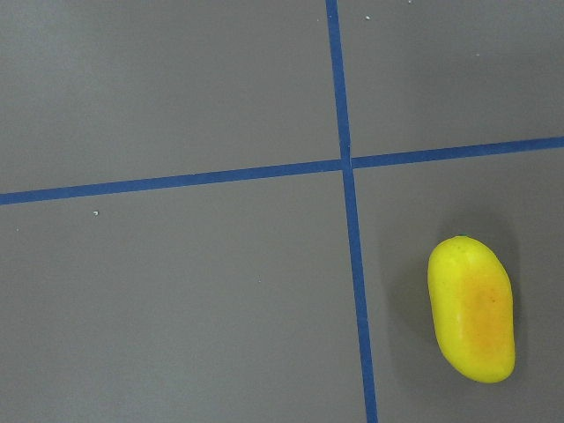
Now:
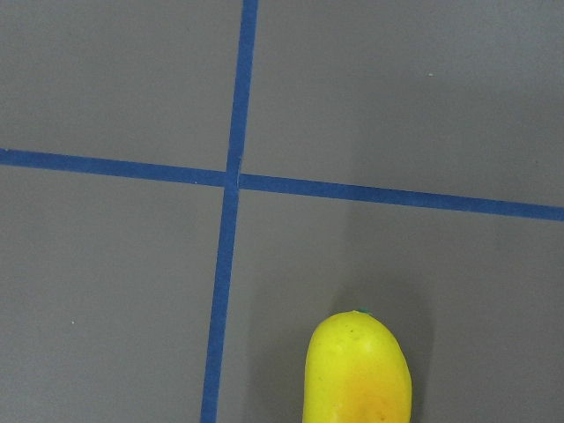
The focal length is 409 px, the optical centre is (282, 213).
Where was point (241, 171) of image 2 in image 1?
[351, 156]
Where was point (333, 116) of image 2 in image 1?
[410, 102]
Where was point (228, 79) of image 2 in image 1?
[330, 93]
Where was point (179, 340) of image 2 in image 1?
[332, 282]
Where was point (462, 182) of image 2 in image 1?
[517, 129]
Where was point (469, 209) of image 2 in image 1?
[527, 148]
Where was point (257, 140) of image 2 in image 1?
[359, 131]
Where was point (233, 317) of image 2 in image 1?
[366, 259]
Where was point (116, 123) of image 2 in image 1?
[261, 141]
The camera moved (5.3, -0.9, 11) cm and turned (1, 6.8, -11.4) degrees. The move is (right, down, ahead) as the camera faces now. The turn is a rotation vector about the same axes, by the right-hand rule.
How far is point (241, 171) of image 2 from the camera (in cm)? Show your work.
Same point in image 1: (351, 156)
Lens distortion: small
With the camera's turn undone = (351, 156) rotated by (-1, -6.8, 11.4) degrees = (311, 174)
Shift in x = 311 − 241 = 70 px
Pixels from centre = 311 − 282 = 29 px
Depth = (focal length × move right − pixels from centre × move ahead) / shift = (409 × 5.3 − 29 × 11) / 70 = (2167.7 − 319) / 70 = 1848.7 / 70 = 26.4 cm
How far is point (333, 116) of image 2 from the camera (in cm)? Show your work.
Same point in image 1: (410, 102)
Lens distortion: small
With the camera's turn undone = (410, 102) rotated by (-1, -6.8, 11.4) degrees = (376, 135)
Shift in x = 376 − 333 = 43 px
Pixels from centre = 376 − 282 = 94 px
Depth = (focal length × move right − pixels from centre × move ahead) / shift = (409 × 5.3 − 94 × 11) / 43 = (2167.7 − 1034) / 43 = 1133.7 / 43 = 26.4 cm
